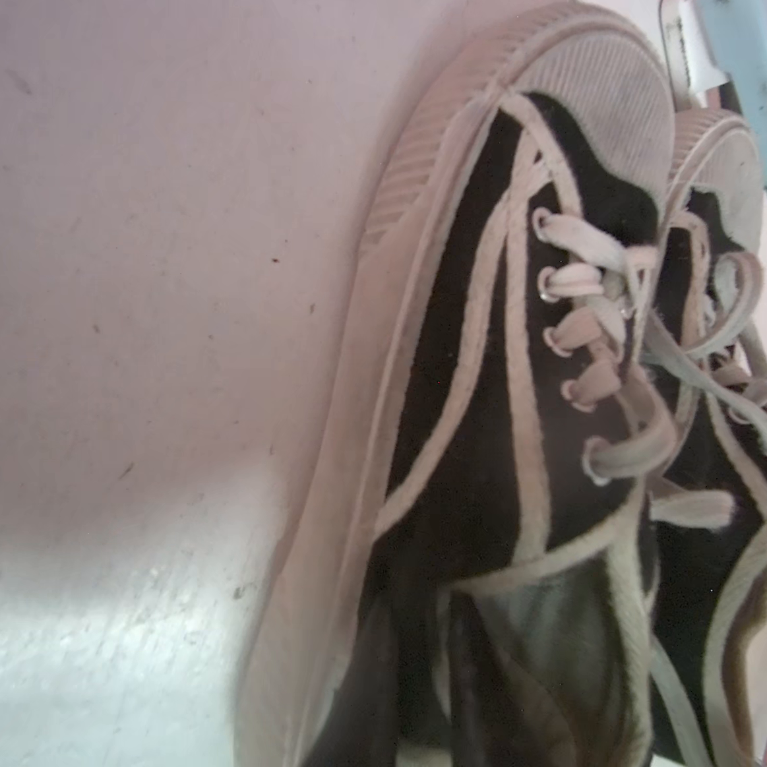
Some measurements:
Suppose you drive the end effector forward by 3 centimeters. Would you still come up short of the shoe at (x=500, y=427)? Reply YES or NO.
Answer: NO
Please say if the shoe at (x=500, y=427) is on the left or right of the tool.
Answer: Right
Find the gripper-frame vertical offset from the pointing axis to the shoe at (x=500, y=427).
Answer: Up by 3.6 centimeters
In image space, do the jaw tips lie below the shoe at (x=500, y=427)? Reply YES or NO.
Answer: YES
